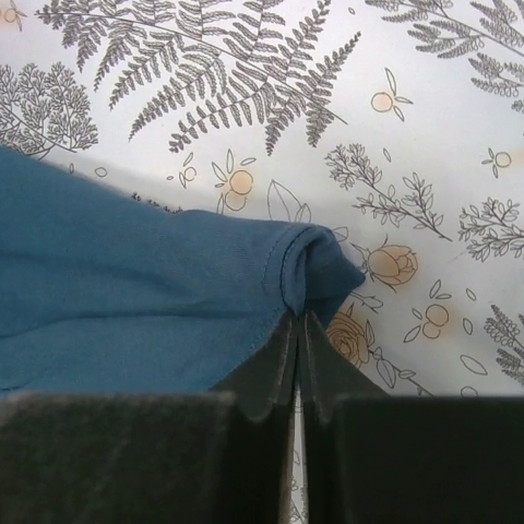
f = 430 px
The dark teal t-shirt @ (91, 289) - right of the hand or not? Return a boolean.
False
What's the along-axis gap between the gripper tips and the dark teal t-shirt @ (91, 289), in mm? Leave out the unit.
35
